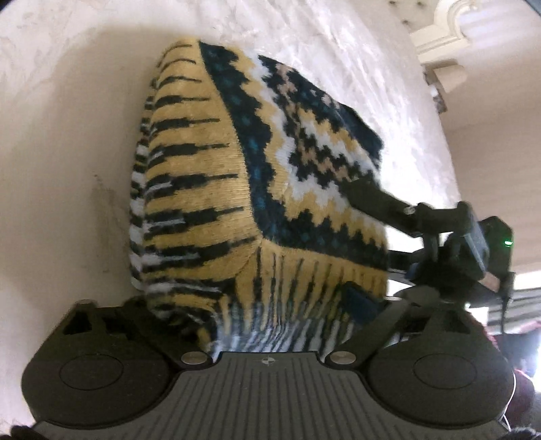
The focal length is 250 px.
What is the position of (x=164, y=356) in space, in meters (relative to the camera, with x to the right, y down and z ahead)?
(-0.031, 0.038, 0.063)

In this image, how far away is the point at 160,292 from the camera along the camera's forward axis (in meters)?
0.079

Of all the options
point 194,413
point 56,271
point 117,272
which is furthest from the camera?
point 117,272

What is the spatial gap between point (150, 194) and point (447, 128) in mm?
2221

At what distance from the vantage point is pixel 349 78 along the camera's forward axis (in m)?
0.301

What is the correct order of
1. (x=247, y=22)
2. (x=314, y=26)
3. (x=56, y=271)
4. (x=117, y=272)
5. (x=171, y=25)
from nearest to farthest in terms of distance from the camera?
(x=56, y=271) < (x=117, y=272) < (x=171, y=25) < (x=247, y=22) < (x=314, y=26)

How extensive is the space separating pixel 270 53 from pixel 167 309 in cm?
22.4

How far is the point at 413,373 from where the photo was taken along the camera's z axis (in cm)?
5.0

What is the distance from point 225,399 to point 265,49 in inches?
9.76

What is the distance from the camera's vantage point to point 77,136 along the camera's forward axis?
0.086m

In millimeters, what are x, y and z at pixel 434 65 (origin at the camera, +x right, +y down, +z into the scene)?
(1093, -1079, 1123)

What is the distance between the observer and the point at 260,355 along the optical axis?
0.064 meters

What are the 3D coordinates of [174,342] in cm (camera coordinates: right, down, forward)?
(-2.9, 3.5, 6.8)

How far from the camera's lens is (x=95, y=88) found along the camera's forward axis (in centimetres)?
9.1

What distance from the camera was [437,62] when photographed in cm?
109.6

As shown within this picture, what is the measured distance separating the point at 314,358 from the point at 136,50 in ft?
0.574

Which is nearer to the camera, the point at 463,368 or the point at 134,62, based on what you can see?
the point at 463,368

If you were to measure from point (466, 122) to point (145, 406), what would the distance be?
2265 mm

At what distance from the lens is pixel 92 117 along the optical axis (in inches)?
3.57

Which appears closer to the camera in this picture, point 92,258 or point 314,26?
point 92,258

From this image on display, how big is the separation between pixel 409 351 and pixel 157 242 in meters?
0.091

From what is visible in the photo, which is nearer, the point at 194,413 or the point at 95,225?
the point at 194,413

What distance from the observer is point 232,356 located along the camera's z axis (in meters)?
0.063
